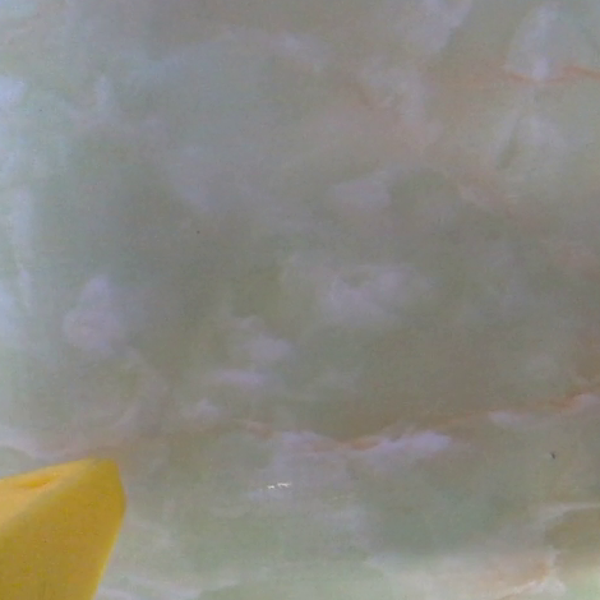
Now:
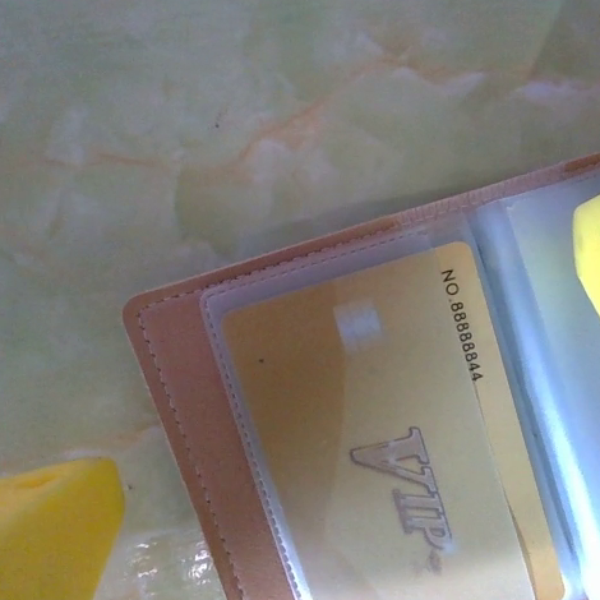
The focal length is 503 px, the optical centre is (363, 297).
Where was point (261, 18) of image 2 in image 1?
out of view
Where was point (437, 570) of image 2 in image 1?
out of view
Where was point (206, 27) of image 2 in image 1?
out of view
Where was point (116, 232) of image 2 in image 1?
[575, 166]
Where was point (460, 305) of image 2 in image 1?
out of view
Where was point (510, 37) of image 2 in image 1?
out of view
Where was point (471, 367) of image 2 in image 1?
out of view
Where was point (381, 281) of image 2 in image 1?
out of view
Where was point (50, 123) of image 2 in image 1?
[513, 26]
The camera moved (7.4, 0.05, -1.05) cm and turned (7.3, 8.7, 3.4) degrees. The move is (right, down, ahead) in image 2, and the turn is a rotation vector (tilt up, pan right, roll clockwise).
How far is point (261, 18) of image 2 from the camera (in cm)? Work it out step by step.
Same point in image 1: out of view, so can't triangulate
Estimated depth ~ 10.8 cm
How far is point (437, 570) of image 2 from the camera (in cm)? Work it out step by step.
Same point in image 1: out of view, so can't triangulate
Estimated depth ~ 11.0 cm
